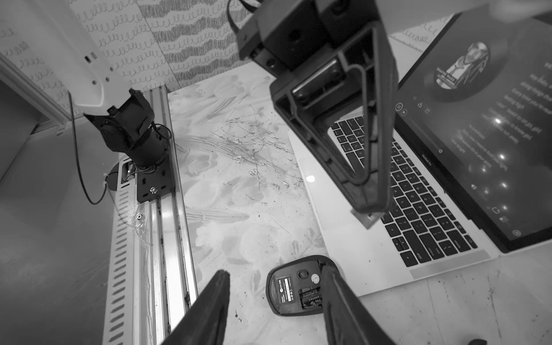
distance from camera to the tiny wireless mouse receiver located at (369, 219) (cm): 10.3
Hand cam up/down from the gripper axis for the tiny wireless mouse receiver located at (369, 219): up
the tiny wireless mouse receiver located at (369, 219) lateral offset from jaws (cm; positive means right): 5.1
